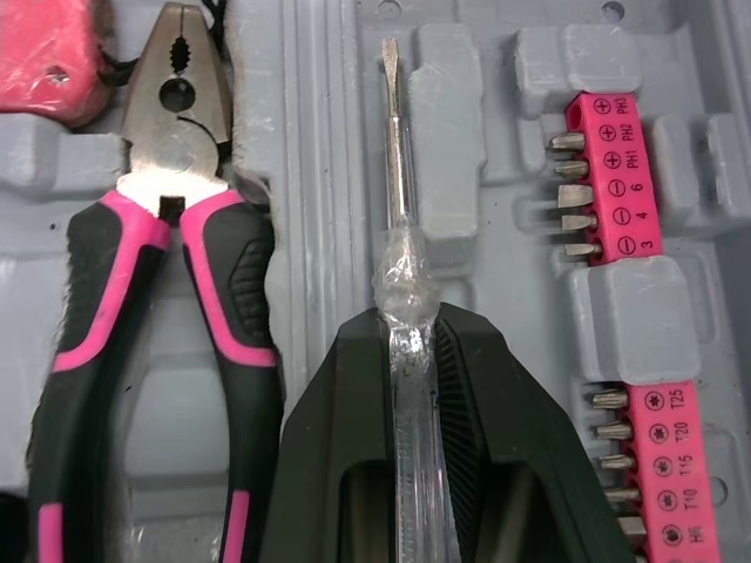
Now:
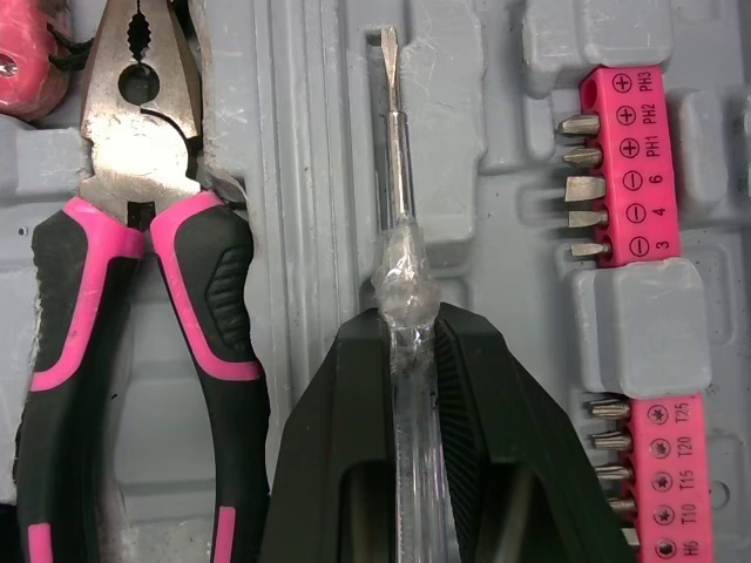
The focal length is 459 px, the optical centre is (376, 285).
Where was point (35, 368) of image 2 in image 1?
[59, 351]
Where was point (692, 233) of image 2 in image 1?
[672, 241]
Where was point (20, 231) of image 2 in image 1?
[52, 226]
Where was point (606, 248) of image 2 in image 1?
[596, 248]
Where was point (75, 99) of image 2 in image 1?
[114, 111]
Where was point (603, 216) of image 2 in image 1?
[593, 220]
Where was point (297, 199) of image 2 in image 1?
[317, 198]
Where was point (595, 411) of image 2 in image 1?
[596, 399]
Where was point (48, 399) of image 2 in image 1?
[70, 379]
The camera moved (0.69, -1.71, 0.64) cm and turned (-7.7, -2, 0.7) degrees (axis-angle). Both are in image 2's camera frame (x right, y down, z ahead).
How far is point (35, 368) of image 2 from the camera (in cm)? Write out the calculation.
In image 1: (59, 351)
Lens distortion: small
With the camera's turn undone = (59, 351) rotated by (7.7, 2, -0.7) degrees = (86, 292)
Shift in y = 292 - 368 = -76 px
Pixels from centre = 292 - 285 = 7 px
Depth = (focal length * move down - pixels from centre * move ahead) / shift = (459 * (-1.71) - 7 * 0.64) / (-76) = (-784.89 - 4.48) / (-76) = -789.37 / (-76) = 10.4 cm
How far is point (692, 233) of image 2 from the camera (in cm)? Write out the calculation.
In image 1: (672, 241)
Lens distortion: small
With the camera's turn undone = (672, 241) rotated by (7.7, 2, -0.7) degrees = (702, 172)
Shift in y = 172 - 233 = -61 px
Pixels from centre = 172 - 285 = -113 px
Depth = (focal length * move down - pixels from centre * move ahead) / shift = (459 * (-1.71) - (-113) * 0.64) / (-61) = (-784.89 - (-72.32)) / (-61) = -712.57 / (-61) = 11.7 cm
